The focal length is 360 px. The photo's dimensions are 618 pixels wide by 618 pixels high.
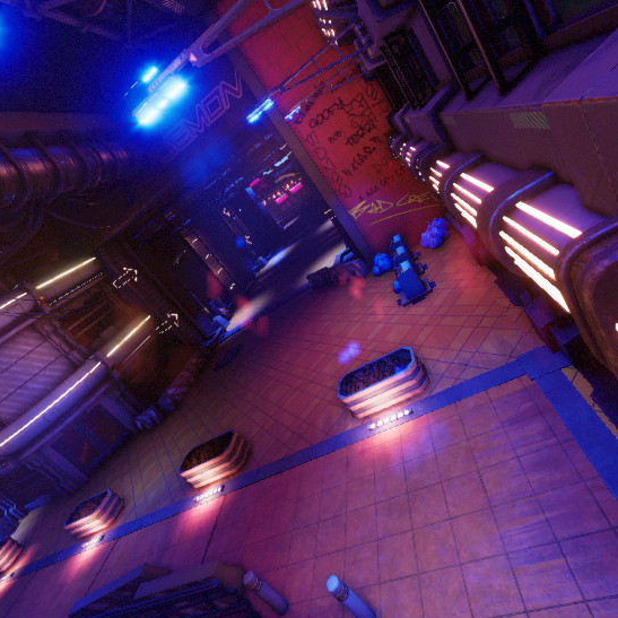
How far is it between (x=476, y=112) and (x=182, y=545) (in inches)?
464

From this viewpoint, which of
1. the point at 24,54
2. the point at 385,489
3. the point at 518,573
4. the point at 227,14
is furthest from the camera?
the point at 24,54

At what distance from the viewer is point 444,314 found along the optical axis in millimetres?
11018

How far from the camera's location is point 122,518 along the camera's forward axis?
1337 centimetres

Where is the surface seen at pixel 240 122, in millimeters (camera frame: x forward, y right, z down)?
(17243, -3348, -9076)

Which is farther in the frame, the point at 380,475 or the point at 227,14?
the point at 380,475

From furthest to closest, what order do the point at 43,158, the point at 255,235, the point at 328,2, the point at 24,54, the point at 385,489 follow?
the point at 255,235 → the point at 24,54 → the point at 43,158 → the point at 328,2 → the point at 385,489

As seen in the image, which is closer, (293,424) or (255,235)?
(293,424)

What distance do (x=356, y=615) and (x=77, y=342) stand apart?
19000 millimetres

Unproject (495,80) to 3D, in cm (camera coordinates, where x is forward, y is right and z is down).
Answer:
(330, 173, -213)

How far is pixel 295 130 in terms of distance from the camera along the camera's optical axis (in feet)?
49.8

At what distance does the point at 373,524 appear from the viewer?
277 inches

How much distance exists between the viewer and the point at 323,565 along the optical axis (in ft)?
23.0

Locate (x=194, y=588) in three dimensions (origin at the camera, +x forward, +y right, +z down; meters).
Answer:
(6.74, -2.08, 5.06)

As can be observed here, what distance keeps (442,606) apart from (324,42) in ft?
55.1

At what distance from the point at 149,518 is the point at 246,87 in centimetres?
1773

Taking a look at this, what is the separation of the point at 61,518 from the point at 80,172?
1551cm

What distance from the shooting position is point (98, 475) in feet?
60.7

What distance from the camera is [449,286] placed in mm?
12146

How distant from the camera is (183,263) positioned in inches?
1131

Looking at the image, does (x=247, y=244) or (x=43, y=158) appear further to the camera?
(x=247, y=244)

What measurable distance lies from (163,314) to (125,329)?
2.96 meters

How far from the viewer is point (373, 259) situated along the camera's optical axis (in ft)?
56.6
